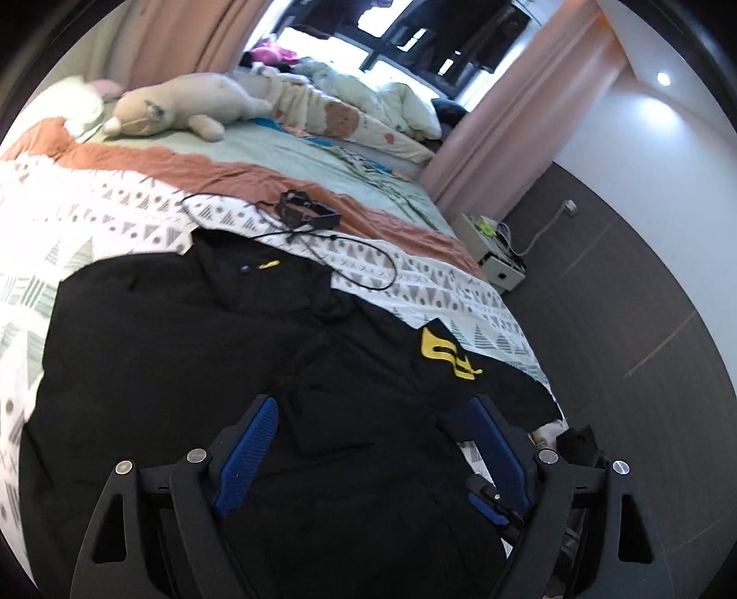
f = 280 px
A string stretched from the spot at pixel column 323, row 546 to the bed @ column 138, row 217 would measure 53.8 cm.
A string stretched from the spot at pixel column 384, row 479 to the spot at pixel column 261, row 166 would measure 77.0 cm.
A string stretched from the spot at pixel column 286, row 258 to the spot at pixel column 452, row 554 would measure 50.9 cm.
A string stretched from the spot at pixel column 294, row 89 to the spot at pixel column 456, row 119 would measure 96.1 cm.
